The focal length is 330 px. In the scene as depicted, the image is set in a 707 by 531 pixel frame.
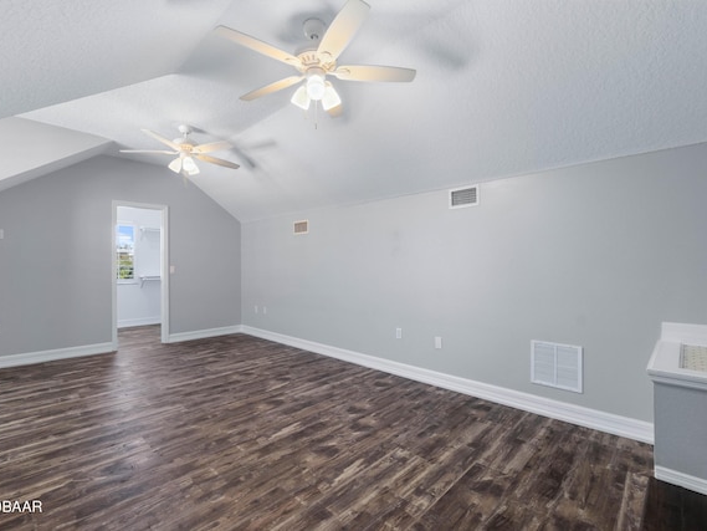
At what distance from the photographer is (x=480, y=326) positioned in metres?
3.35

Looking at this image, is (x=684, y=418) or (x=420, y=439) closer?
(x=684, y=418)

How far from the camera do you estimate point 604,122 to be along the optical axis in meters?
2.45

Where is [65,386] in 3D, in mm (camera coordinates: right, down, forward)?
(-3101, 1294, 3430)

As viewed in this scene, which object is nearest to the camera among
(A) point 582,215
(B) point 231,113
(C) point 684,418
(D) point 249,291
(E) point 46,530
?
(E) point 46,530

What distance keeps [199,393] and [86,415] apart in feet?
3.00

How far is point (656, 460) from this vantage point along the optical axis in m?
2.02

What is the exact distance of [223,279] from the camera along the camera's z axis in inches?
246

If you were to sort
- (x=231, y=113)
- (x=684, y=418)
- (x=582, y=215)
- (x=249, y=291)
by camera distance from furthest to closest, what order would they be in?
1. (x=249, y=291)
2. (x=231, y=113)
3. (x=582, y=215)
4. (x=684, y=418)

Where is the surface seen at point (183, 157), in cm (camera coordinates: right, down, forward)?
(-183, -116, 348)

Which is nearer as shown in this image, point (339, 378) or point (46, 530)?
point (46, 530)

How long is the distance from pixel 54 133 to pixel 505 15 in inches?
185

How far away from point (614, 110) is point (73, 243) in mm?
6238

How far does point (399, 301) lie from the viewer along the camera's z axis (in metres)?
4.00

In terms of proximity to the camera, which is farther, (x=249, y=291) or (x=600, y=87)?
(x=249, y=291)

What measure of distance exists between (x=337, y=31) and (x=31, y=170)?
4.11 m

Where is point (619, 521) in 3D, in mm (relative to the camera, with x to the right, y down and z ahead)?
(1331, 1287, 1731)

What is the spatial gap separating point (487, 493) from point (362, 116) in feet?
9.80

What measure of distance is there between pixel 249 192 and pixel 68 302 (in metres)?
2.99

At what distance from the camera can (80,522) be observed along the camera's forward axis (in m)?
1.59

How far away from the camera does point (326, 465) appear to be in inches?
84.4

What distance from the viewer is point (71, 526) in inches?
61.7

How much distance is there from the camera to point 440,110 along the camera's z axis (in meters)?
2.78
